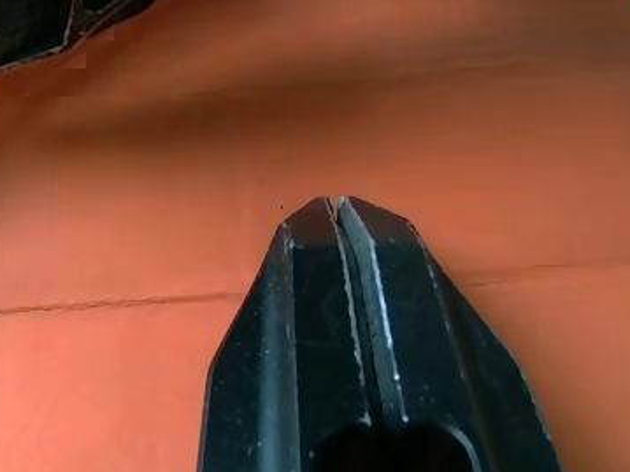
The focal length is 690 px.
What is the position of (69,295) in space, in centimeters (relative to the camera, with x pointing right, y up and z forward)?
(-3.5, -0.8, 9.7)

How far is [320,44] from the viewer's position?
0.389 ft

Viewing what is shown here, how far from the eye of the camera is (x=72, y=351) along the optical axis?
0.304ft

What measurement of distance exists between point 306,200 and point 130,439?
40 millimetres

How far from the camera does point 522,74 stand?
0.116 metres

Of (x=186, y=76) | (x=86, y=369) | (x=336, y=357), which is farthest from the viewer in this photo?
(x=186, y=76)

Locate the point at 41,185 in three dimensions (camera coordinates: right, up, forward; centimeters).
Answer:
(-4.2, 0.8, 10.4)

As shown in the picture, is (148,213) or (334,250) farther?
(148,213)

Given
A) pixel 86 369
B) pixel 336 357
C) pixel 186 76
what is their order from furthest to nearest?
pixel 186 76 > pixel 86 369 > pixel 336 357

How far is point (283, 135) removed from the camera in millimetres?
108

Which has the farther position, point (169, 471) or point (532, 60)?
point (532, 60)

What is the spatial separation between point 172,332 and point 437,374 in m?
0.042

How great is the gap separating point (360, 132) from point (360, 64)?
15 millimetres

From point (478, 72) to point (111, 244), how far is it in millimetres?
67

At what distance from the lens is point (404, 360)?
0.207 ft

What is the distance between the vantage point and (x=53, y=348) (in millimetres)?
93

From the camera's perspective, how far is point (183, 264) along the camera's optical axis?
0.096 m

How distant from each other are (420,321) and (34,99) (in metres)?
0.078

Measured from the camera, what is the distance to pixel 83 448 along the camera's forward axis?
8.7 centimetres

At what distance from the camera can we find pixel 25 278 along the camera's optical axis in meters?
0.100

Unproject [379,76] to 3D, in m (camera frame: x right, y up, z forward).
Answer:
(0.011, 0.027, 0.115)

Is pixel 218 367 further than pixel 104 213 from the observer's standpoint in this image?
No

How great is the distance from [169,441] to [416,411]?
0.123 ft
